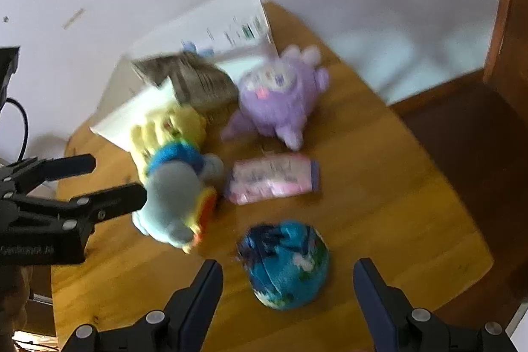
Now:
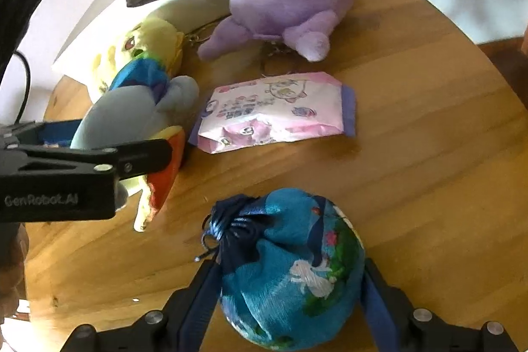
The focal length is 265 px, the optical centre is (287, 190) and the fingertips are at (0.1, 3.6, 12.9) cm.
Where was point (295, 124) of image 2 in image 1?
[286, 186]
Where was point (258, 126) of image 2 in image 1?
[266, 188]
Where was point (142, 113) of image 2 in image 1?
[190, 182]
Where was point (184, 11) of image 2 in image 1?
[208, 104]
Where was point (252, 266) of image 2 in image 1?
[272, 257]
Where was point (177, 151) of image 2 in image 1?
[212, 202]
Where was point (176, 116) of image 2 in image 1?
[211, 182]
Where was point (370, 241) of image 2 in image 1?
[331, 246]
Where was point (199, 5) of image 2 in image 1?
[218, 101]
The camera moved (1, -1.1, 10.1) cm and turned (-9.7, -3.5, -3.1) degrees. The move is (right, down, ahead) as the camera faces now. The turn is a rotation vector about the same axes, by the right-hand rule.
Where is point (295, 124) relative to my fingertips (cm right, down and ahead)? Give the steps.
Match in image 1: (286, 186)
Lens distortion: small
Without the rotation = (286, 186) rotated by (9.7, 3.5, 3.1) degrees = (304, 141)
Shift in y = 141 - 124 = 17 px
Pixels from centre = 141 - 190 = -49 px
Depth = (focal length * move down - pixels from centre * move ahead) / shift = (265 * (-1.1) - (-49) * 10.1) / 17 = (-291.5 - (-494.9)) / 17 = 203.4 / 17 = 12.0 cm
Right of the camera = (x - centre x) * depth / focal length = (295 - 287) * 12.0 / 265 = 0.4 cm
Down from the camera = (y - centre y) * depth / focal length = (124 - 190) * 12.0 / 265 = -3.0 cm
From the fingertips = (right, down, depth) - fingertips = (0.4, -3.0, 12.0) - (0.1, 3.6, 12.9) = (0.3, -6.6, -0.9) cm
Between the fingers? no
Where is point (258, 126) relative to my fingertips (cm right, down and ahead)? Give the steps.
Match in image 1: (266, 188)
Lens distortion: small
Without the rotation = (266, 188) rotated by (9.7, 3.5, 3.1) degrees = (283, 142)
Shift in x = 283 - 258 = 25 px
Pixels from centre = 283 - 287 = -4 px
Depth = (focal length * move right - pixels from centre * move ahead) / shift = (265 * 1 - (-4) * 10.1) / 25 = (265 - (-40.4)) / 25 = 305.4 / 25 = 12.2 cm
Right of the camera = (x - centre x) * depth / focal length = (258 - 287) * 12.2 / 265 = -1.3 cm
Down from the camera = (y - centre y) * depth / focal length = (126 - 190) * 12.2 / 265 = -2.9 cm
From the fingertips = (right, down, depth) - fingertips = (-1.3, -2.9, 12.2) - (0.1, 3.6, 12.9) = (-1.4, -6.5, -0.7) cm
Between the fingers? no
